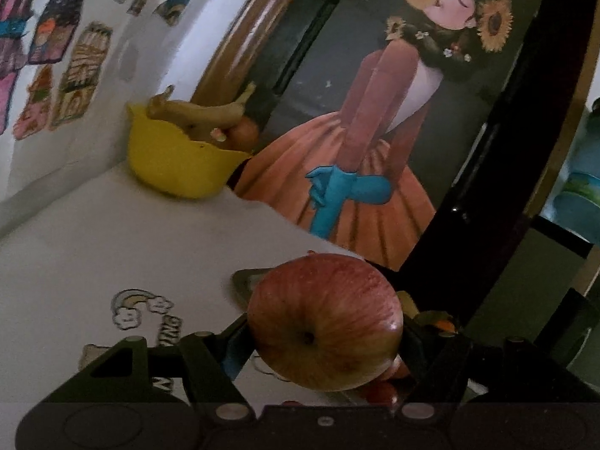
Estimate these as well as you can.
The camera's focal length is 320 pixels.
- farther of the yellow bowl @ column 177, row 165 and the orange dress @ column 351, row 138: The orange dress.
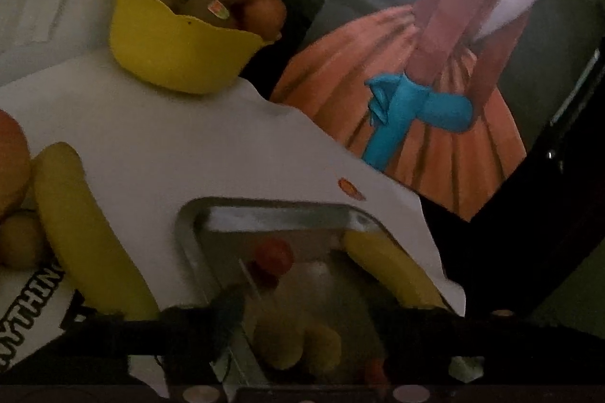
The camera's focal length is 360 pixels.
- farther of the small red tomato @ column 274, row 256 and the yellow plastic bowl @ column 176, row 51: The yellow plastic bowl.
